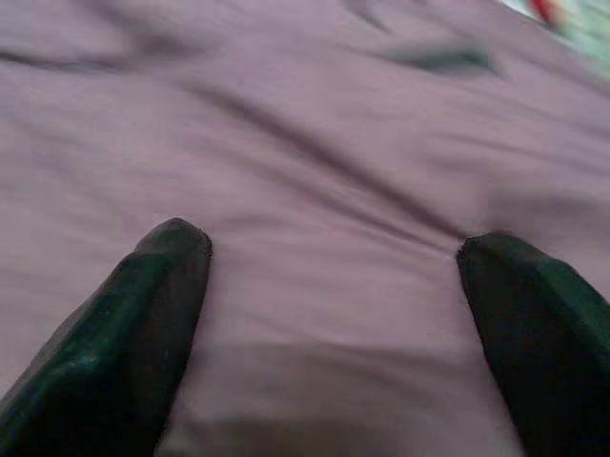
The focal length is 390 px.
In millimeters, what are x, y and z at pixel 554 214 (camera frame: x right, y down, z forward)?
(64, -3, 99)

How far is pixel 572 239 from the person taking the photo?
0.097 metres

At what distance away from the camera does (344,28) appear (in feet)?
0.367

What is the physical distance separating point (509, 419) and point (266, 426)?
0.164 ft

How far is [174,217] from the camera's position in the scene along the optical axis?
0.306 ft

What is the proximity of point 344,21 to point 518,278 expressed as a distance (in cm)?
8.4

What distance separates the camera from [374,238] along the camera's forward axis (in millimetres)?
102

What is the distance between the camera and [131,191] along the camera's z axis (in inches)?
4.02

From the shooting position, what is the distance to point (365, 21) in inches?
4.49

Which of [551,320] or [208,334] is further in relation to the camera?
[208,334]

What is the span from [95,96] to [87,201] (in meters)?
0.033

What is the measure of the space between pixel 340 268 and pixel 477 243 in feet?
0.106

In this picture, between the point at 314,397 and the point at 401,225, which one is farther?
the point at 401,225

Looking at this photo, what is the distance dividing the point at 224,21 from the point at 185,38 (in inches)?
0.50

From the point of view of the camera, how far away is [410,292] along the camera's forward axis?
0.097 metres

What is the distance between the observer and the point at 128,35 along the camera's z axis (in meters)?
0.113

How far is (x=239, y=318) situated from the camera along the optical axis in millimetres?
90

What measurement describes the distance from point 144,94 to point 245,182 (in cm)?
4.0

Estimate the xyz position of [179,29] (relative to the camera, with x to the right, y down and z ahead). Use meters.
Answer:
(-0.036, -0.057, 0.112)

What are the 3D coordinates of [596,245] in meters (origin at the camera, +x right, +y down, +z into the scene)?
(0.072, 0.005, 0.096)

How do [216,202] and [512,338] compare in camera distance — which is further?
[216,202]
